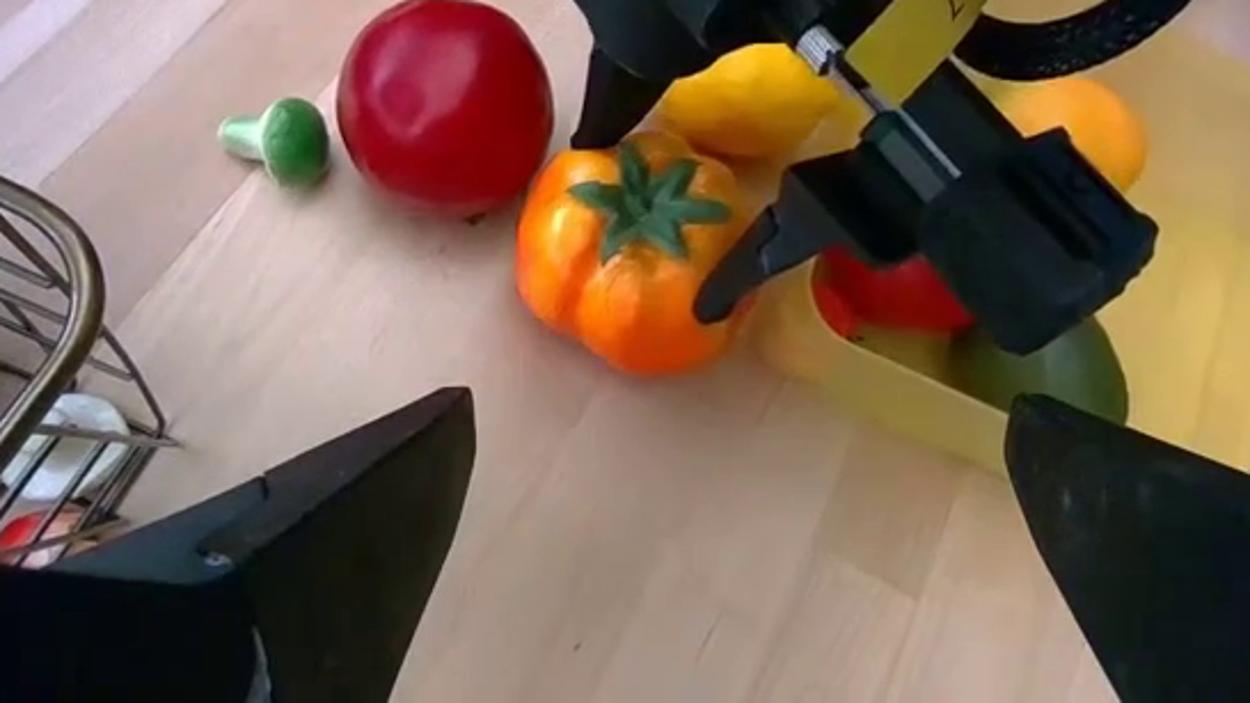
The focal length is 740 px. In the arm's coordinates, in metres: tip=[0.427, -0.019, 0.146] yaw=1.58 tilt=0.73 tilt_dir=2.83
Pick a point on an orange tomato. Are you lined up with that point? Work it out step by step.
Orange tomato: pixel (635, 218)
Going straight down, the gripper lands at: (558, 500)
Gap right in the picture ≈ 0.013 m
Gap up in the picture ≈ 0.082 m
Picture right, in the arm's axes = (cos(yaw), sin(yaw)) = (cos(1.58), sin(1.58)) = (-0.009, 1.000)
Picture up, in the arm's axes = (-sin(yaw), cos(yaw)) = (-1.000, -0.009)
Move = gap right × picture right + gap up × picture up = 0.013 × (-0.009, 1.000) + 0.082 × (-1.000, -0.009) = (-0.082, 0.012) m
Target = tip + move = (0.427, -0.019) + (-0.082, 0.012) = (0.345, -0.007) m
Length of the move = √((-0.082)² + 0.012²) = 0.083 m
Lined up (within 0.02 m)? 0.083 ≥ 0.02, so no
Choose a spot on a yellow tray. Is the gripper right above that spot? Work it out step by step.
Yellow tray: pixel (1241, 324)
Going straight down, the gripper lands at: (558, 500)
Gap right in the picture ≈ 0.319 m
Gap up in the picture ≈ 0.085 m
Picture right, in the arm's axes = (cos(yaw), sin(yaw)) = (cos(1.58), sin(1.58)) = (-0.009, 1.000)
Picture up, in the arm's axes = (-sin(yaw), cos(yaw)) = (-1.000, -0.009)
Move = gap right × picture right + gap up × picture up = 0.319 × (-0.009, 1.000) + 0.085 × (-1.000, -0.009) = (-0.088, 0.318) m
Target = tip + move = (0.427, -0.019) + (-0.088, 0.318) = (0.339, 0.299) m
Length of the move = √((-0.088)² + 0.318²) = 0.330 m
Lined up (within 0.02 m)? 0.330 ≥ 0.02, so no
